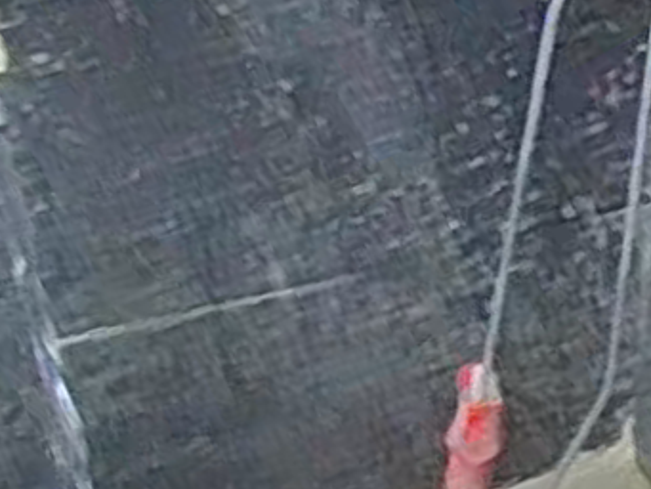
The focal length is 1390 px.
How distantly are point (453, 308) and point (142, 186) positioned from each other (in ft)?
0.76

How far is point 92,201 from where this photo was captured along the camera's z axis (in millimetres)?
785

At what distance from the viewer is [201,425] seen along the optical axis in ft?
2.94

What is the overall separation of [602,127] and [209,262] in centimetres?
26.4

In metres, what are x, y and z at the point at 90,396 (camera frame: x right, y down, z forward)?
(-0.144, 0.093, 0.854)

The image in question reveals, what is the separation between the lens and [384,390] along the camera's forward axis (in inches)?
36.54

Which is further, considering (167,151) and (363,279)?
(363,279)

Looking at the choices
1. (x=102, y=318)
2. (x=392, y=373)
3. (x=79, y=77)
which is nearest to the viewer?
(x=79, y=77)

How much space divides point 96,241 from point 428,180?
203mm

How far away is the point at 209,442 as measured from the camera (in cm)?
90.4

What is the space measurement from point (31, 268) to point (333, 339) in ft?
0.67

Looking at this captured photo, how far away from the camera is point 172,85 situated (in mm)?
760

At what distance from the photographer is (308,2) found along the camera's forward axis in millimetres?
758

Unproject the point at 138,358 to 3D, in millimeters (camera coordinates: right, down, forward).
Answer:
(-114, 69, 850)

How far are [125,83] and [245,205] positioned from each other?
4.33 inches

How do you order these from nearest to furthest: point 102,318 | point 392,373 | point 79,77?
point 79,77 < point 102,318 < point 392,373

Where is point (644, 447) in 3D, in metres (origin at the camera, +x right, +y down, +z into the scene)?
(0.225, 0.144, 0.981)

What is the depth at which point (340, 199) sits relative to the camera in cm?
83.6

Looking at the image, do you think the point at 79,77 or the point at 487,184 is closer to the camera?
the point at 79,77

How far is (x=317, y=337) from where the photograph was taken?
88.6 cm

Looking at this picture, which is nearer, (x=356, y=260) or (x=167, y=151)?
(x=167, y=151)

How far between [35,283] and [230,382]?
0.15m

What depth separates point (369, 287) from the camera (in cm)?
87.8
